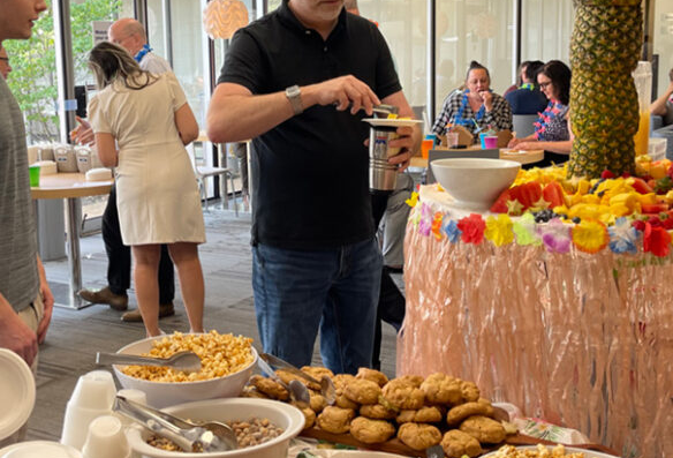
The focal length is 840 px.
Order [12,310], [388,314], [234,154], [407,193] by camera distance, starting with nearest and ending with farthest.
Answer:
[12,310] < [388,314] < [407,193] < [234,154]

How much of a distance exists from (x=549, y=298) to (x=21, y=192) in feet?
3.94

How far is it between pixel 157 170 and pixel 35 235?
2.06 metres

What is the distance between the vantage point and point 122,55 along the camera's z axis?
4.05 meters

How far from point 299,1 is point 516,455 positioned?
1366 mm

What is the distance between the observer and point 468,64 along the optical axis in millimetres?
10678

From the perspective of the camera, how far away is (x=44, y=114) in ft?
23.5

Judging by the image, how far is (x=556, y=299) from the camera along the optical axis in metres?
1.83

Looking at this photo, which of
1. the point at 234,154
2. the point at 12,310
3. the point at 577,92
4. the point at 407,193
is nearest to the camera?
the point at 12,310

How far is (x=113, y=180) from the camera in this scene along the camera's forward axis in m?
4.55

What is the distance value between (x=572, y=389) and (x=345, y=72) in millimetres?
1005

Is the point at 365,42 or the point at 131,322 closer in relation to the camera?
the point at 365,42

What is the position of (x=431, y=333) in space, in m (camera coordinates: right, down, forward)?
(0.22, 0.24, 2.01)

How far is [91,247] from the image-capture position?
715 cm

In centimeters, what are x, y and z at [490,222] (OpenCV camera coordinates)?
(33, -2, 186)

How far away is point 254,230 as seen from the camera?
2288 millimetres

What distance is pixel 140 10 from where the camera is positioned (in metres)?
7.63

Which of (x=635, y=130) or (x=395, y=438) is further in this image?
(x=635, y=130)

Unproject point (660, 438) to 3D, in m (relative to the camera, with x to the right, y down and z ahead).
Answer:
(0.65, 0.42, 1.80)

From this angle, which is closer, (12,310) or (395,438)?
(395,438)

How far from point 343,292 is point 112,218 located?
3138mm

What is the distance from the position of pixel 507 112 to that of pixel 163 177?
3.25 m

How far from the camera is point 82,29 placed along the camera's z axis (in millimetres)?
7117
